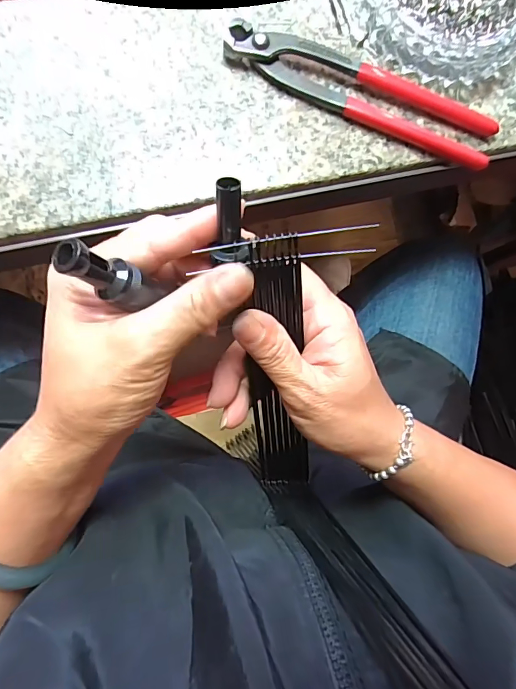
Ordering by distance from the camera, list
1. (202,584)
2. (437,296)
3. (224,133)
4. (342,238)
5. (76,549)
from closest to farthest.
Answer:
(202,584) → (76,549) → (224,133) → (437,296) → (342,238)

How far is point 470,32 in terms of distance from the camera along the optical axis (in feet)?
0.969

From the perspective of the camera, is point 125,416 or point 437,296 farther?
point 437,296

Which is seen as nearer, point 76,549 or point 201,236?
point 201,236

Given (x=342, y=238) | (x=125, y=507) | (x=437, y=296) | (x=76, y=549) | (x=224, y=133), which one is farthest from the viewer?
(x=342, y=238)

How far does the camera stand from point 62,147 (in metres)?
0.276

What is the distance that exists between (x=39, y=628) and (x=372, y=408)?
182mm

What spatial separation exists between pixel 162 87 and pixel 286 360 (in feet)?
0.712

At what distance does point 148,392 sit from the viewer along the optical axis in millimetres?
176

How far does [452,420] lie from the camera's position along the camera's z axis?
43.9cm

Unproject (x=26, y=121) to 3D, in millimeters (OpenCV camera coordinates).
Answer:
(-152, -147, 275)

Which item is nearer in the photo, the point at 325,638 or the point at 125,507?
the point at 325,638

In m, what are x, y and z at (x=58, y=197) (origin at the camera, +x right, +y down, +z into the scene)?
(-0.130, -0.096, 0.273)

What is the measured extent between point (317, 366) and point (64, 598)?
0.535 feet

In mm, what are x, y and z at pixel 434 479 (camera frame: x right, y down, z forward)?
(99, 76, 235)

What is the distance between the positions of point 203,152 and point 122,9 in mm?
116

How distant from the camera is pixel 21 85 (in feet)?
0.914

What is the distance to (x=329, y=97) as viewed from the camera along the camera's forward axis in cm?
28.9

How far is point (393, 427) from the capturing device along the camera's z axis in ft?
0.753

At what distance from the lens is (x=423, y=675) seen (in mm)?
159

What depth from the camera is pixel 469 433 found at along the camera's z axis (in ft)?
3.507

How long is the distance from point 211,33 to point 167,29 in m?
0.030
